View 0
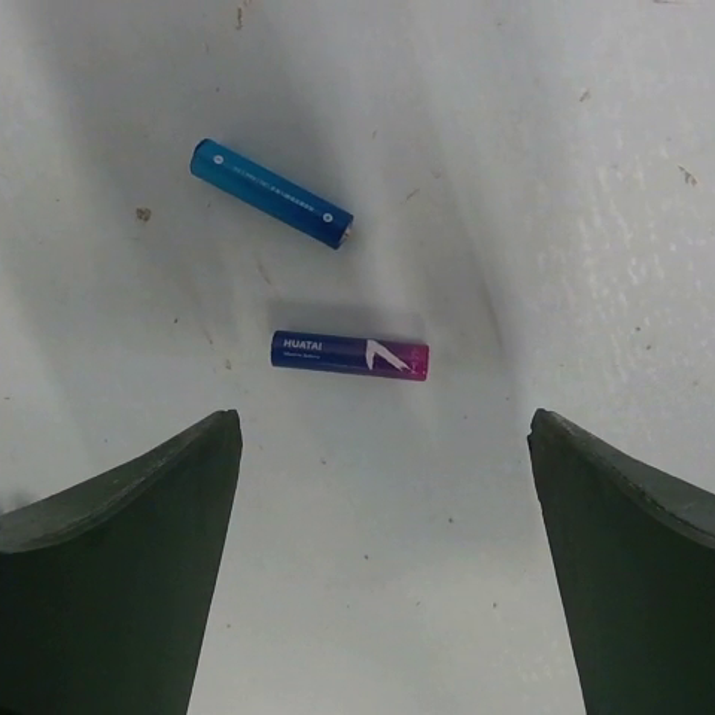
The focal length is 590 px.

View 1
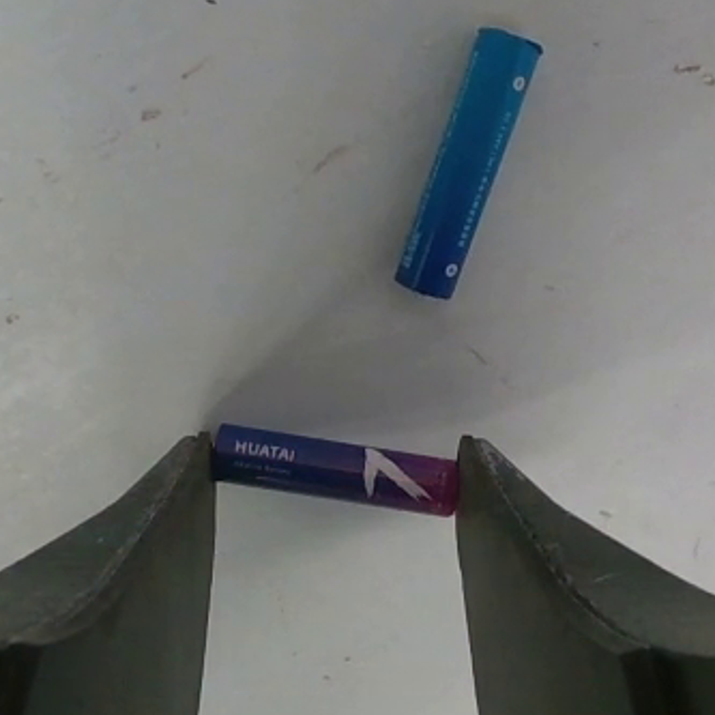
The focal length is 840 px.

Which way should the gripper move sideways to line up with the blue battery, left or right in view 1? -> Right.
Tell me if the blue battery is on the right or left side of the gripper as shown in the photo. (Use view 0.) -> Left.
